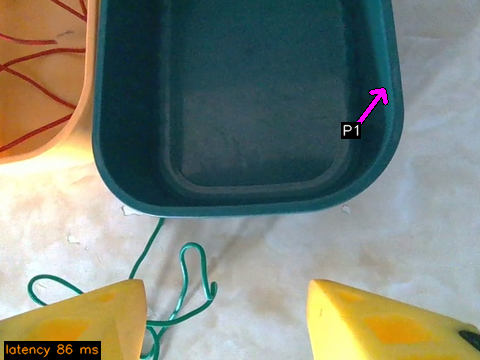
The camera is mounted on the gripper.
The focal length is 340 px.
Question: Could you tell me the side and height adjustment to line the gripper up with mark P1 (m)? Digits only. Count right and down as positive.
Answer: [+0.078, -0.036]

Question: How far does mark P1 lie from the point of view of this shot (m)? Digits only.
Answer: 0.165

